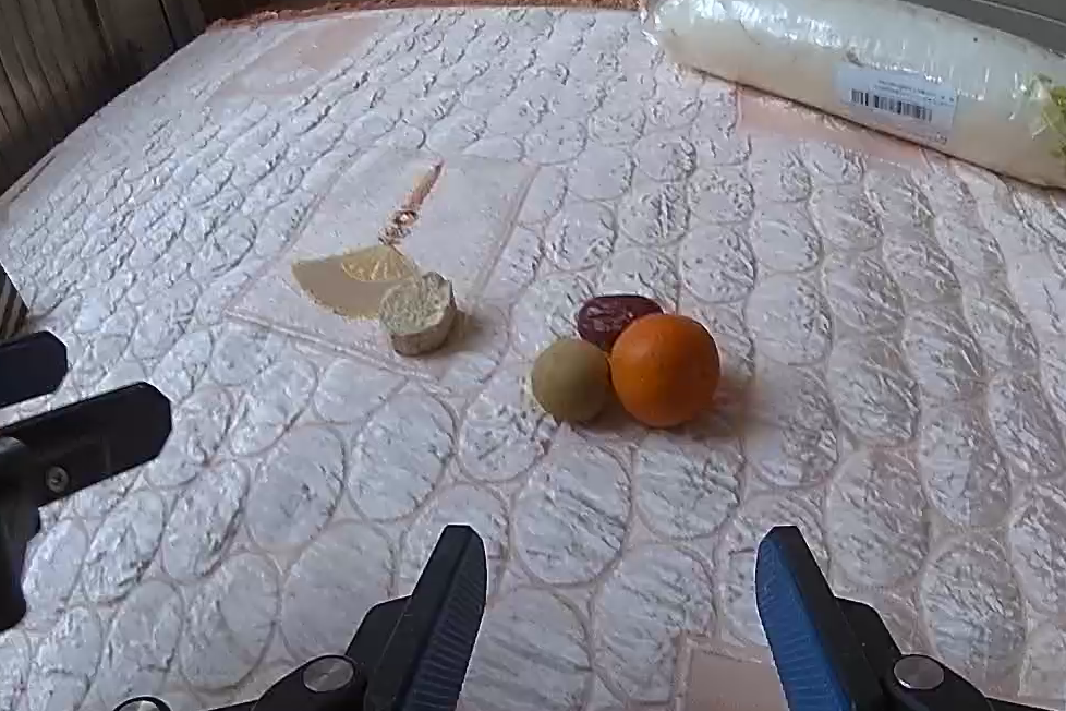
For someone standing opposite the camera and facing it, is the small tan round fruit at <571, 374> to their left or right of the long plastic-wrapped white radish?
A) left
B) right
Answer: B) right
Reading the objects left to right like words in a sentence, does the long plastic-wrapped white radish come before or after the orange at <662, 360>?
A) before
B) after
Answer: B) after
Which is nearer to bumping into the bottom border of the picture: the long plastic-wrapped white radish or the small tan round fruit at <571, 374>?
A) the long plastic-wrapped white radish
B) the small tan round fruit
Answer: B) the small tan round fruit
